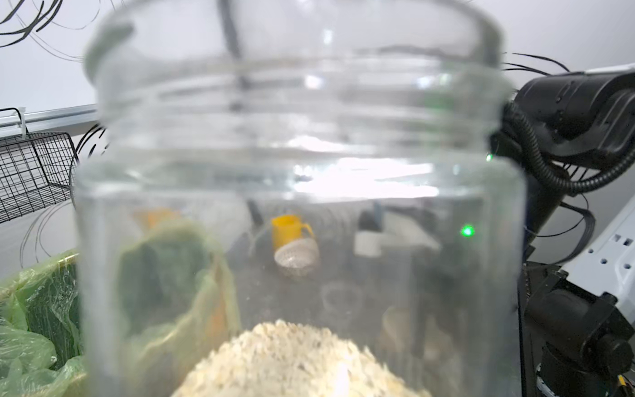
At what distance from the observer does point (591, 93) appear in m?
0.261

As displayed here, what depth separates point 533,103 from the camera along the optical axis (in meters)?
0.295

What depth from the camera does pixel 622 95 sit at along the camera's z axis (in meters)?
0.259

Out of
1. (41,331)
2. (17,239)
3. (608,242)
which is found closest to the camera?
(41,331)

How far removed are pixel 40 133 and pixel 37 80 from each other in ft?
0.307

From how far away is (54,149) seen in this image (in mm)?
531

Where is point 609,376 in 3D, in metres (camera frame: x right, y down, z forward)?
(0.325, 0.186, 0.376)

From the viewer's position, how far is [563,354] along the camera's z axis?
39.1cm

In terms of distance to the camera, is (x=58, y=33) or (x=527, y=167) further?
(x=58, y=33)

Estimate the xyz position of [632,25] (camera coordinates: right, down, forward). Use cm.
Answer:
(48.6, -25.2, 51.3)

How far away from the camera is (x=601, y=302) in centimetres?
36.5

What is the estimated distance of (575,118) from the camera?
0.265 m

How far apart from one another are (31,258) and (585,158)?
80.4 cm

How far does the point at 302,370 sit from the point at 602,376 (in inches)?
16.86

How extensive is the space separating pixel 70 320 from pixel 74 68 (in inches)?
18.30

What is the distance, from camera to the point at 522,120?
0.257 meters

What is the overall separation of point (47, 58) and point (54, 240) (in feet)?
1.055

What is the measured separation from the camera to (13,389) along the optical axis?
17.3 cm

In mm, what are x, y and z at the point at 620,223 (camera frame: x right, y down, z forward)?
(357, 27, 396)

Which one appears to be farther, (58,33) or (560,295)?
(58,33)

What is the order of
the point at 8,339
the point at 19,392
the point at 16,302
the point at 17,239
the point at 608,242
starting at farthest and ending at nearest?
the point at 17,239 > the point at 608,242 > the point at 16,302 > the point at 8,339 > the point at 19,392

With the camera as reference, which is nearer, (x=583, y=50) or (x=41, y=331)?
(x=41, y=331)

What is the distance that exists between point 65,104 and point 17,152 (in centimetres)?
11.9
